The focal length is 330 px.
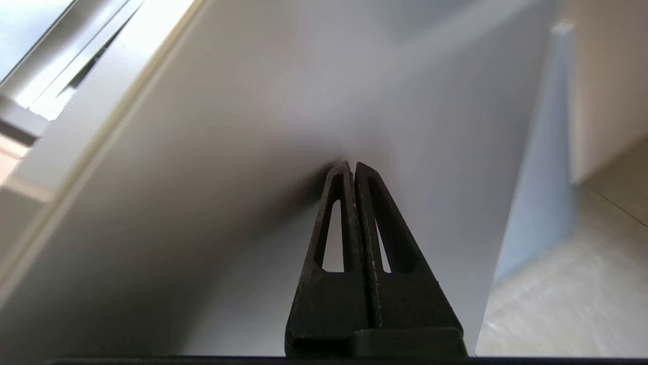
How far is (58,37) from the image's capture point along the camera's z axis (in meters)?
0.281
